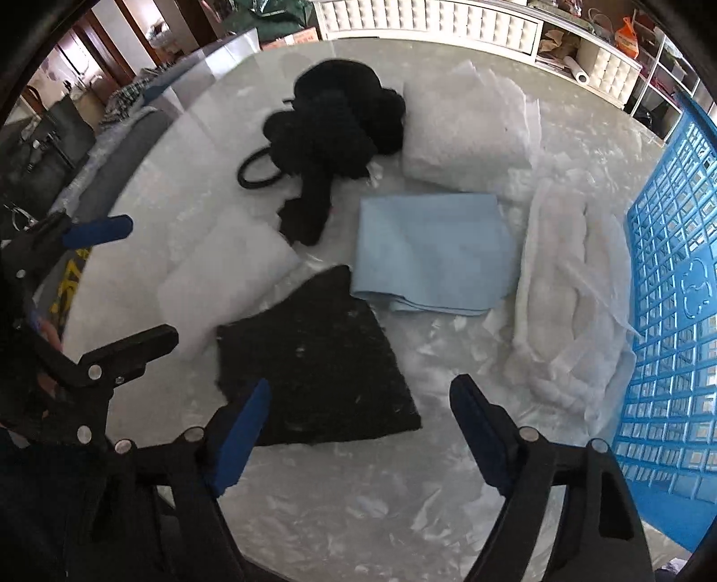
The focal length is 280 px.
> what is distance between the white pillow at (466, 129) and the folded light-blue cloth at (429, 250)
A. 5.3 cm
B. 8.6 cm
B
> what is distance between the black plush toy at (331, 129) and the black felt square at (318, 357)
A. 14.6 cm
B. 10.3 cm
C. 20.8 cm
A
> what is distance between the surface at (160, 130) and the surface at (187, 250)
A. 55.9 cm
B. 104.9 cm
A
